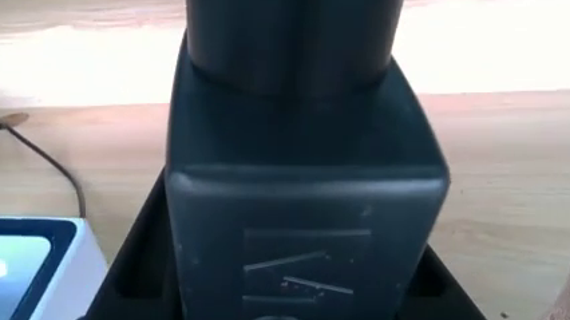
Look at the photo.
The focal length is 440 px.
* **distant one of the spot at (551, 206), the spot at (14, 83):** The spot at (14, 83).
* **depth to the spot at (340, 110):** 6.3 cm.
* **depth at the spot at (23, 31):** 49.1 cm.
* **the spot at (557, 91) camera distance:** 46.8 cm.
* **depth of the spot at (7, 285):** 20.0 cm.
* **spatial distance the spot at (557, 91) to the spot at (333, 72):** 48.6 cm.
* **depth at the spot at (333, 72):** 6.2 cm.
